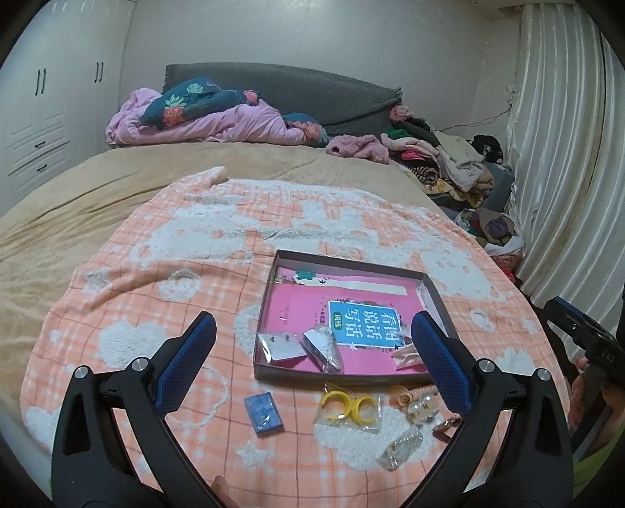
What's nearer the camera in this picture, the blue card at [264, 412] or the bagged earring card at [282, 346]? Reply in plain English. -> For the blue card at [264, 412] versus the bagged earring card at [282, 346], closer to the camera is the blue card.
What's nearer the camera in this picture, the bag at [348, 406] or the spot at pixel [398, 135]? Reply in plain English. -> For the bag at [348, 406] versus the spot at pixel [398, 135], closer to the camera is the bag at [348, 406].
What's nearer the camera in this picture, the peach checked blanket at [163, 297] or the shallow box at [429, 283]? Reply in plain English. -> For the peach checked blanket at [163, 297] versus the shallow box at [429, 283], closer to the camera is the peach checked blanket.
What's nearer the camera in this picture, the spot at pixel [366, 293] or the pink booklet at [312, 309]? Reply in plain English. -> For the spot at pixel [366, 293] versus the pink booklet at [312, 309], closer to the camera is the pink booklet at [312, 309].
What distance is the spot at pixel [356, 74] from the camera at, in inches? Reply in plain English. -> In this image, the depth of the spot at pixel [356, 74] is roughly 68.5 in.
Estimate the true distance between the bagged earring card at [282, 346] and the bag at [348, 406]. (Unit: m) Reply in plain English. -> Between the bagged earring card at [282, 346] and the bag at [348, 406], the distance is 0.111 m.
